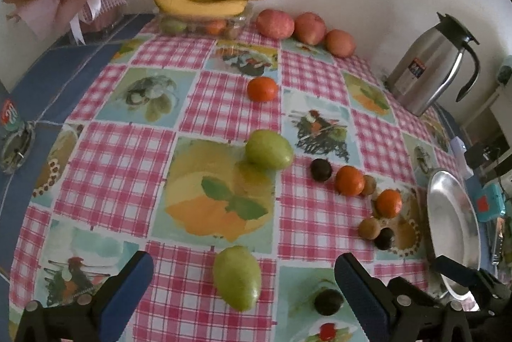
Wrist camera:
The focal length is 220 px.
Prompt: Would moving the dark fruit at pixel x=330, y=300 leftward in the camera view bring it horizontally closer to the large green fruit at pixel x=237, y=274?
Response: yes

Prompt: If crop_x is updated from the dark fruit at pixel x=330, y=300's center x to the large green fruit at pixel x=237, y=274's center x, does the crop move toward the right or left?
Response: left

